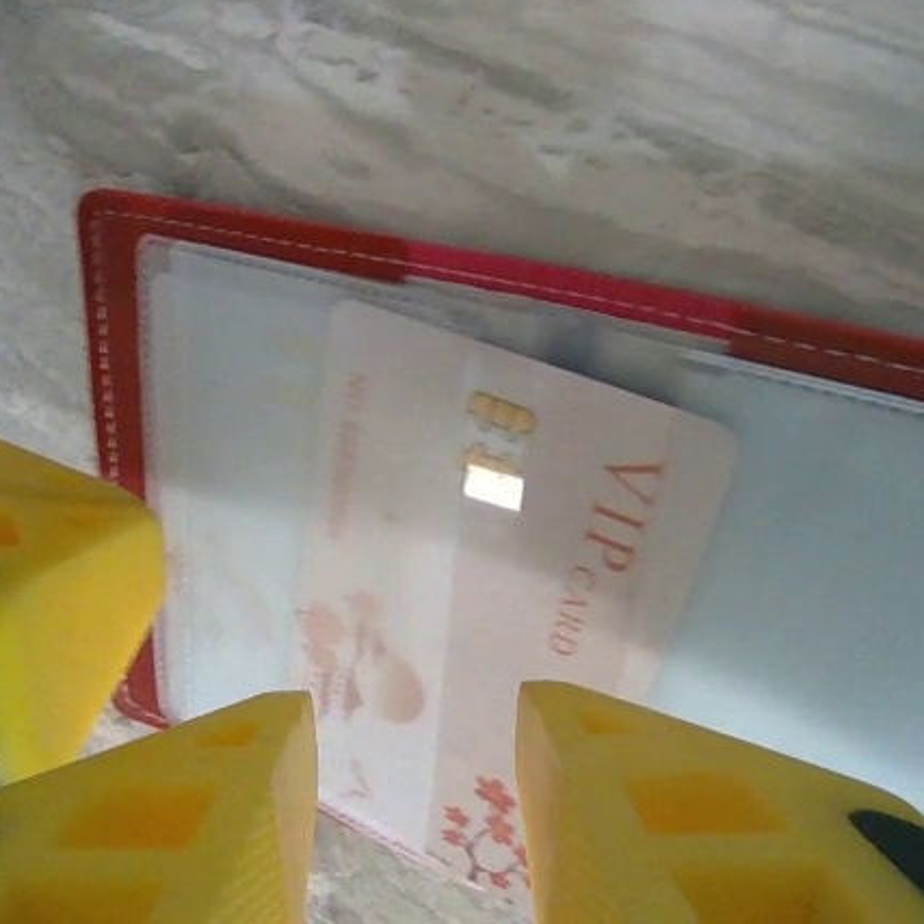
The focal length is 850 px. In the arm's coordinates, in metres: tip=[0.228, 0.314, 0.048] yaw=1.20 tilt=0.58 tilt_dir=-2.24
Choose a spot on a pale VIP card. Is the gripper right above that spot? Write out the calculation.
Pale VIP card: pixel (513, 511)
Where the gripper would land: (528, 609)
Offset right in the image ≈ -0.002 m
Offset up in the image ≈ 0.014 m
Image right, in the arm's axes = (cos(yaw), sin(yaw)) = (cos(1.20), sin(1.20)) = (0.362, 0.932)
Image up, in the arm's axes = (-sin(yaw), cos(yaw)) = (-0.932, 0.362)
Move = offset right · image right + offset up · image up = -0.002 · (0.362, 0.932) + 0.014 · (-0.932, 0.362) = (-0.014, 0.003) m
Target = tip + move = (0.228, 0.314) + (-0.014, 0.003) = (0.214, 0.317) m
Length of the move = √((-0.014)² + 0.003²) = 0.014 m
Lined up (within 0.02 m)? 0.014 < 0.02, so yes
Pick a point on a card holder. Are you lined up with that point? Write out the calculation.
Card holder: pixel (888, 626)
Where the gripper would land: (528, 609)
Offset right in the image ≈ 0.043 m
Offset up in the image ≈ 0.010 m (as if seen from straight overhead; perspective puts the point's pixel below the landing spot)
Image right, in the arm's axes = (cos(yaw), sin(yaw)) = (cos(1.20), sin(1.20)) = (0.362, 0.932)
Image up, in the arm's axes = (-sin(yaw), cos(yaw)) = (-0.932, 0.362)
Move = offset right · image right + offset up · image up = 0.043 · (0.362, 0.932) + 0.010 · (-0.932, 0.362) = (0.006, 0.044) m
Target = tip + move = (0.228, 0.314) + (0.006, 0.044) = (0.234, 0.358) m
Length of the move = √(0.006² + 0.044²) = 0.044 m
Lined up (within 0.02 m)? 0.044 ≥ 0.02, so no
